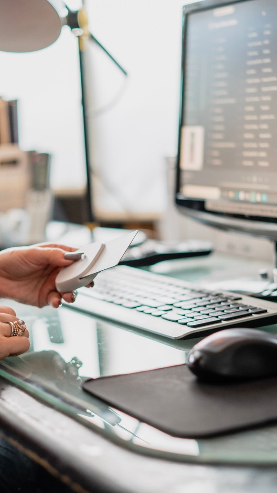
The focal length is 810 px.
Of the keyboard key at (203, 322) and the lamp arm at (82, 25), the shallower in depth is the keyboard key.
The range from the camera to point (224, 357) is 73 cm.
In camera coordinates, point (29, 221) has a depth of 154 cm.
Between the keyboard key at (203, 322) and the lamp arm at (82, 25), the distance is 61 cm.
